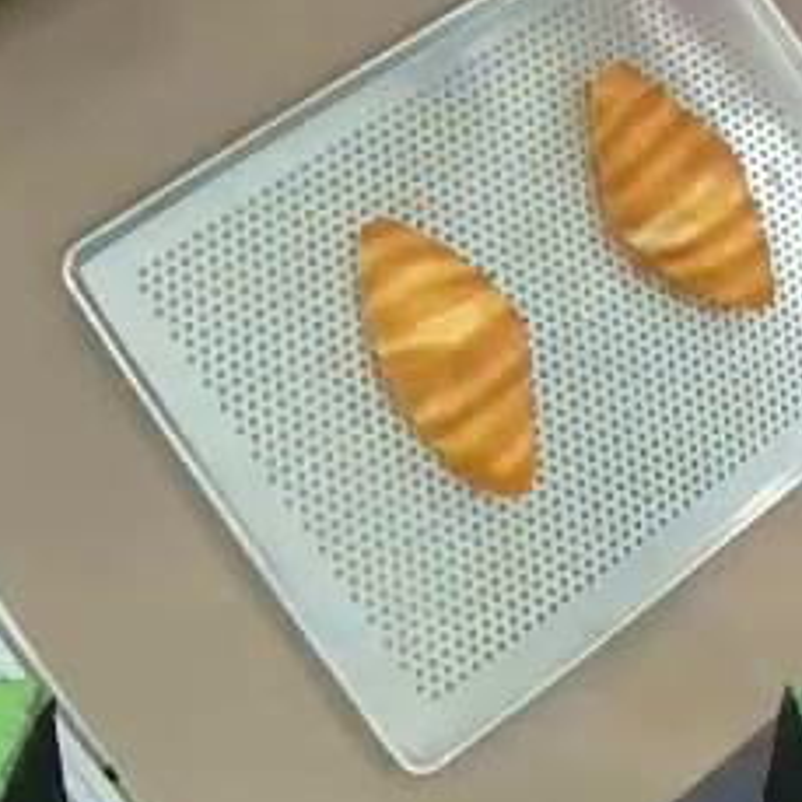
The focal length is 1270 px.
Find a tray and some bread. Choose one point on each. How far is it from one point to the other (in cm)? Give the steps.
Tray: at (443, 600), depth ~ 61.6 cm
Bread: at (443, 330), depth ~ 58.3 cm
Offset in the image plane ~ 13.2 cm
Depth offset = 61.6 - 58.3 = 3.3 cm
Straight-line distance = sqrt(offset in the image plane**2 + depth offset**2) = sqrt(13.2**2 + 3.3**2) = 13.6 cm
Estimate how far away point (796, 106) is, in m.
0.688
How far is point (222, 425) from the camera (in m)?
0.606
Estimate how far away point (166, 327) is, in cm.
60.7
